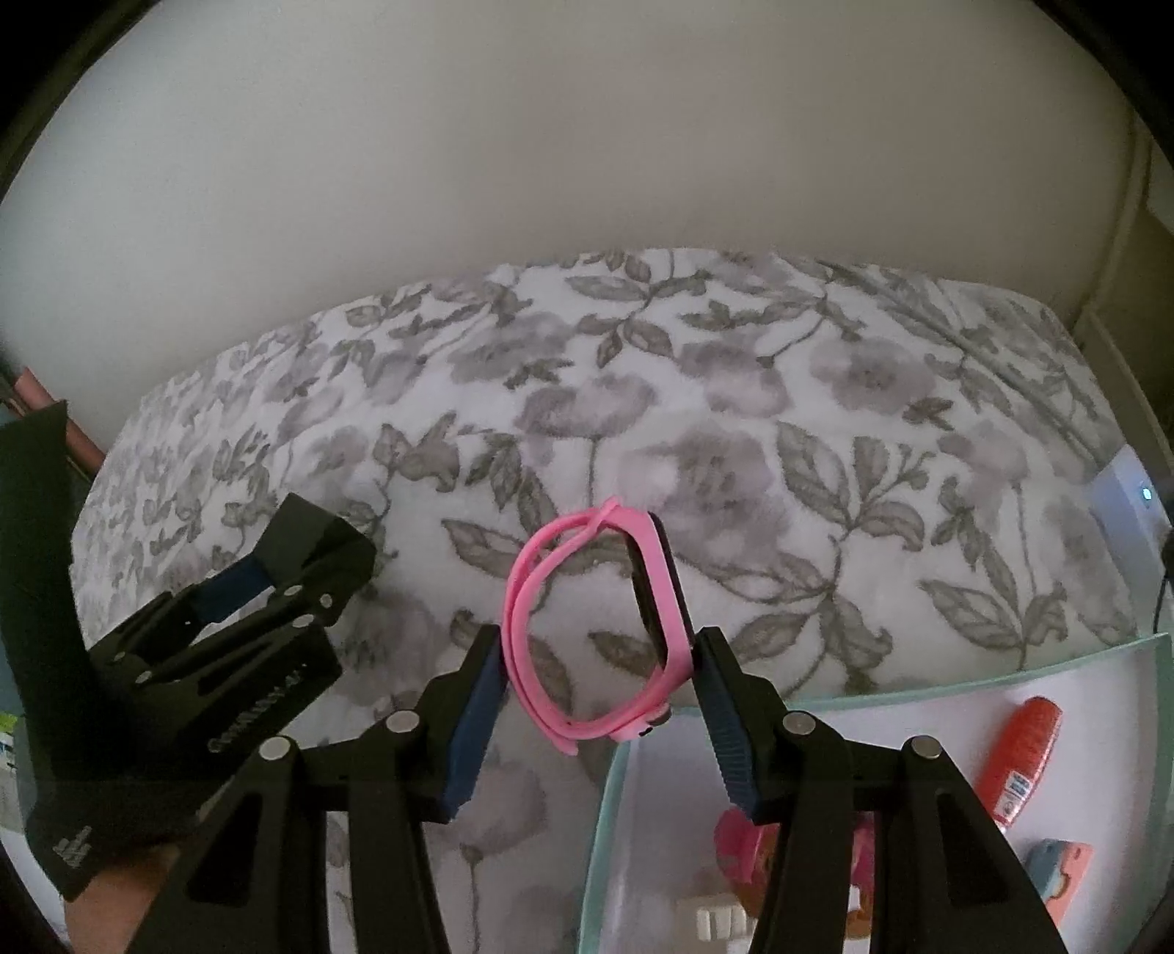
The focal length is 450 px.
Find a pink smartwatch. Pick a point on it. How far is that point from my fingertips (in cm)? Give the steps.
Where the fingertips would meet: at (598, 641), depth: about 12.9 cm
Pink smartwatch: at (654, 574), depth: about 11.3 cm
Ahead = object depth - fingertip depth = 11.3 - 12.9 = -1.6 cm
Right of the fingertips: about 1.4 cm
Down from the fingertips: about -2.2 cm
Straight-line distance = sqrt(ahead^2 + right^2 + down^2) = sqrt((-1.6)^2 + 1.4^2 + (-2.2)^2) = 3.1 cm
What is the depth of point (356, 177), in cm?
26.6
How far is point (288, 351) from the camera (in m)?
0.339
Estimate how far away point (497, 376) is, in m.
0.248
